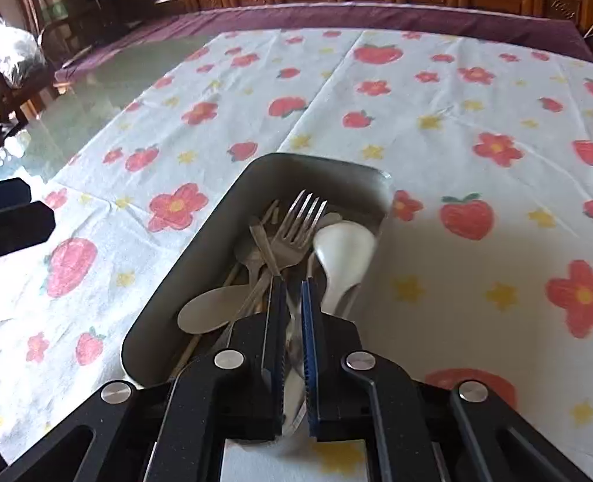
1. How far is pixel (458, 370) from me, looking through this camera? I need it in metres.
0.212 metres.
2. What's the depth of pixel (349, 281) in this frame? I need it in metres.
0.246 metres.
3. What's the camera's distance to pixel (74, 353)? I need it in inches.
10.4 inches.
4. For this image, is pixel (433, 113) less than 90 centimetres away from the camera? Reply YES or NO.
YES.
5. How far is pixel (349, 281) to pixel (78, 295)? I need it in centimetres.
25.7 centimetres.
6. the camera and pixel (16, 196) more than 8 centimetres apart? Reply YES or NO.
YES.
